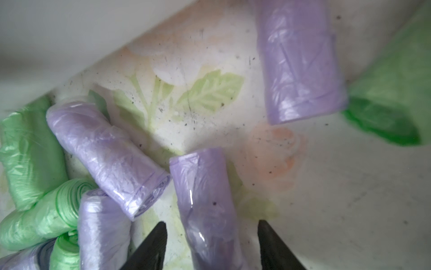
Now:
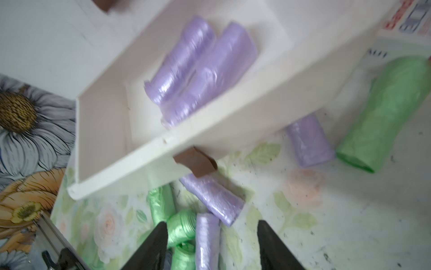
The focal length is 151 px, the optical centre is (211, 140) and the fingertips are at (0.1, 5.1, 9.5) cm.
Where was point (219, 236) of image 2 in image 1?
[130, 223]
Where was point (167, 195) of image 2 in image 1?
[44, 155]
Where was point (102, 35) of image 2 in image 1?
out of view
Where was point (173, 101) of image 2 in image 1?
out of view
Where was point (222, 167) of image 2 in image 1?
[141, 113]
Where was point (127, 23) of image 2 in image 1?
out of view
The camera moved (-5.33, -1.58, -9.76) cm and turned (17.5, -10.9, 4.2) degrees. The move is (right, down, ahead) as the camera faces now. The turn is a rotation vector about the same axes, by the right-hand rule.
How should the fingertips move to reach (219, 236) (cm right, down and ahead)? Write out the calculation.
Match in image 1: (130, 223)
Lens distortion: small
Without the rotation = (130, 223) rotated by (-17.5, 10.9, -4.2) degrees = (158, 292)
Shift in x = 158 − 219 = -61 px
Pixels from centre = 158 − 211 = -53 px
Depth = (focal length × move right − pixels from centre × move ahead) ÷ shift = (151 × (-5.33) − (-53) × (-9.76)) ÷ (-61) = (-804.83 − 517.28) ÷ (-61) = -1322.11 ÷ (-61) = 21.7 cm
Right of the camera ≈ 1.2 cm
Down from the camera ≈ 12.8 cm
From the fingertips = (right, down, depth) − fingertips = (1.2, 12.8, 21.7) − (0.1, 5.1, 9.5) = (1.1, 7.7, 12.2) cm
Would closing now pinch that exact spot? no
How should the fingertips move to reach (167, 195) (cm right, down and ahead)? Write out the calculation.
Match in image 1: (44, 155)
Lens distortion: small
Without the rotation = (44, 155) rotated by (-17.5, 10.9, -4.2) degrees = (90, 208)
Shift in x = 90 − 167 = -77 px
Pixels from centre = 90 − 211 = -121 px
Depth = (focal length × move right − pixels from centre × move ahead) ÷ shift = (151 × (-5.33) − (-121) × (-9.76)) ÷ (-77) = (-804.83 − 1180.96) ÷ (-77) = -1985.79 ÷ (-77) = 25.8 cm
Right of the camera ≈ -7.6 cm
Down from the camera ≈ 8.7 cm
From the fingertips = (right, down, depth) − fingertips = (-7.6, 8.7, 25.8) − (0.1, 5.1, 9.5) = (-7.7, 3.6, 16.3) cm
Would closing now pinch that exact spot? no
